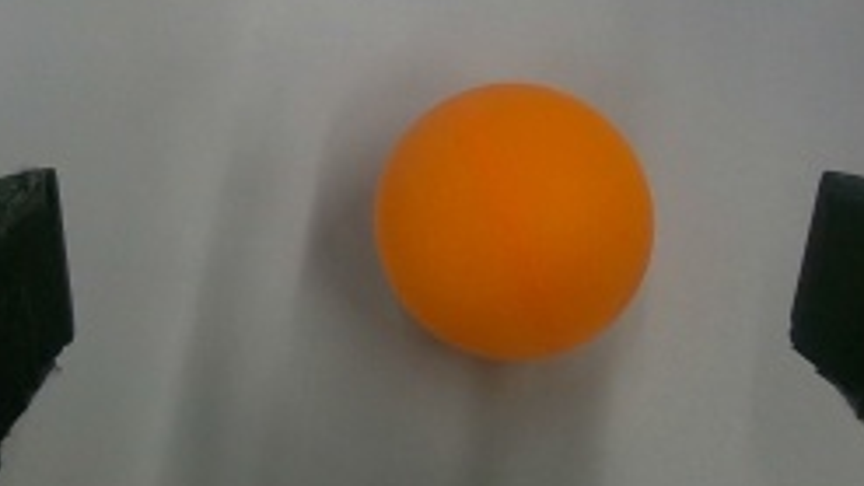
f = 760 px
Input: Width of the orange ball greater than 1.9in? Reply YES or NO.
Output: NO
